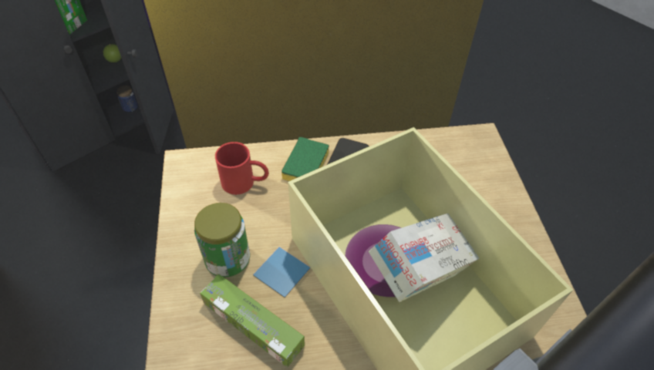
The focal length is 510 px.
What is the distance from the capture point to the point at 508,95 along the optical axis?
2420 mm

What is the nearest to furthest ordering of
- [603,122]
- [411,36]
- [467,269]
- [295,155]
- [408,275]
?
[408,275], [467,269], [295,155], [411,36], [603,122]

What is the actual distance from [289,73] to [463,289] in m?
0.697

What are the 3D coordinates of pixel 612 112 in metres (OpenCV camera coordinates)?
(1.321, -0.337, 2.360)

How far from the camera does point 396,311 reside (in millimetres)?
885

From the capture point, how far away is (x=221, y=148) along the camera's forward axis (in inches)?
39.99

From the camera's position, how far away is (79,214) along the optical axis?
194.9 cm

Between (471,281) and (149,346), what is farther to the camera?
(471,281)

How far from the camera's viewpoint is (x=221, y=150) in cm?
101.9

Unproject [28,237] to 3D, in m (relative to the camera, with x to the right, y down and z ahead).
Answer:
(-1.099, 0.192, 1.882)

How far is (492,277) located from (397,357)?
0.273 meters

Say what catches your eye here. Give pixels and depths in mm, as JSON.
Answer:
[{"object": "mug", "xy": [239, 174], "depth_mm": 999}, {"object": "box", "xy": [253, 320], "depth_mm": 831}, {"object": "tile", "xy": [281, 271], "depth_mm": 930}, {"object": "sponge", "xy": [305, 159], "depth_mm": 1073}]

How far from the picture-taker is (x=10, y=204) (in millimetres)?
1974

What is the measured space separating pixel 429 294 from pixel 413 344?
100 mm

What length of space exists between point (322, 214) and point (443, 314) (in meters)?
0.282

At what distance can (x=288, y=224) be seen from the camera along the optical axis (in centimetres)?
100.0

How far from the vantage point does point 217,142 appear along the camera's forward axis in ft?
4.777

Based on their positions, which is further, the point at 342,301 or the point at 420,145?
the point at 420,145
